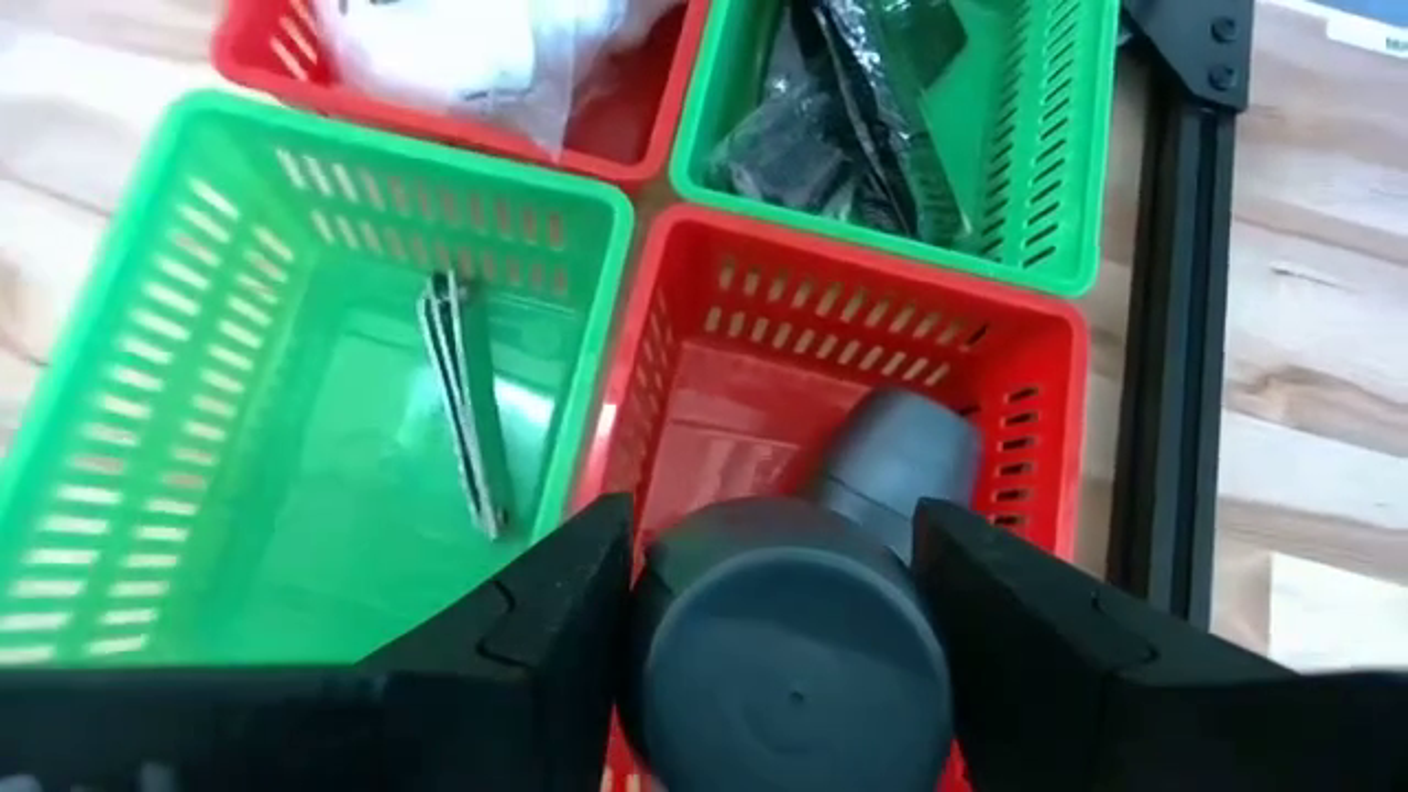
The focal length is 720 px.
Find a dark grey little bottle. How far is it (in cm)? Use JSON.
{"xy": [797, 647], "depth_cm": 7.4}
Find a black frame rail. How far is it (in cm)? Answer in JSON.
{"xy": [1162, 331], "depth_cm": 23.0}
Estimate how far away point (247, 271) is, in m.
0.20
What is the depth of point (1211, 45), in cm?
25.1
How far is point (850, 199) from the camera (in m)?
0.23
